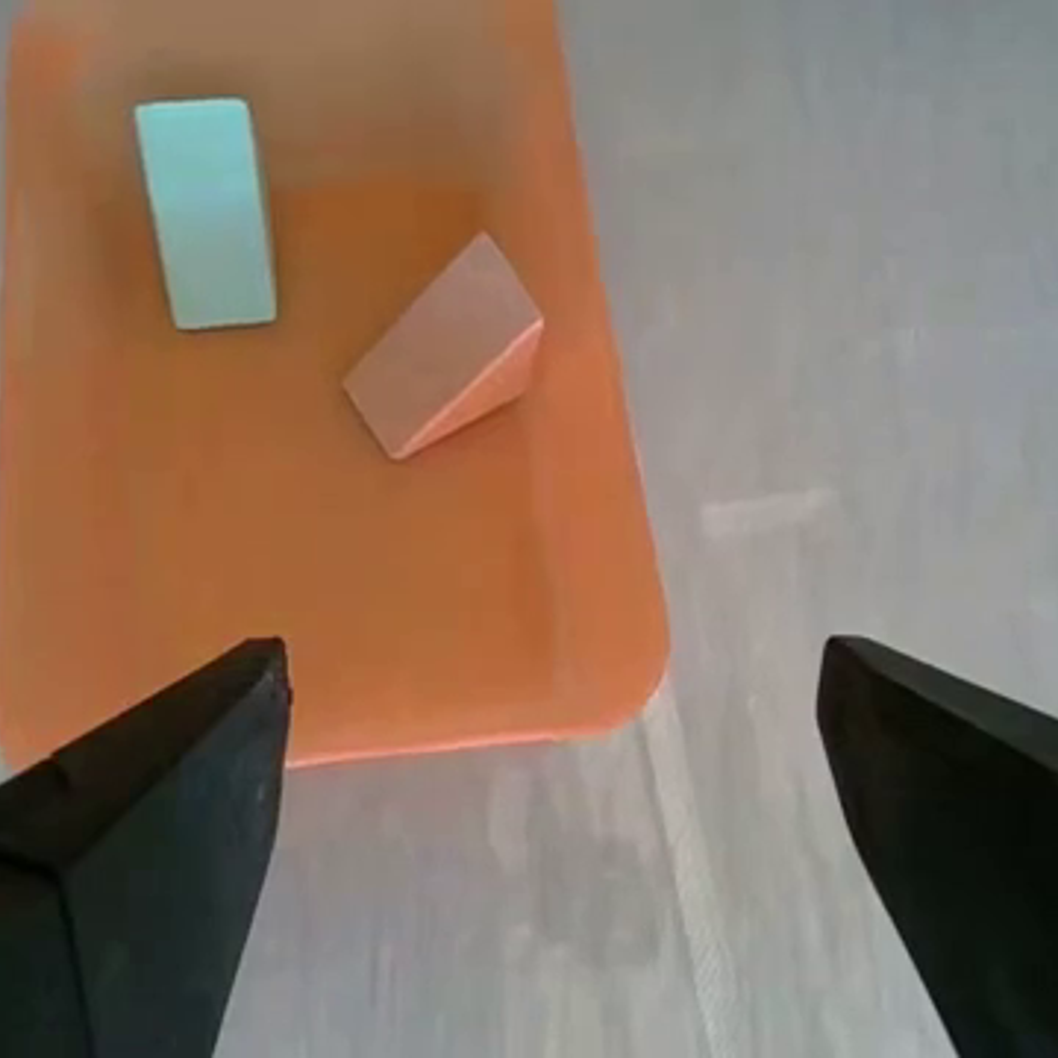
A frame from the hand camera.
camera depth of the orange tray @ (312, 636)	24.6 cm
longest extent of the light blue block @ (204, 210)	5.8 cm
max dimension of the tan wedge @ (445, 348)	5.5 cm
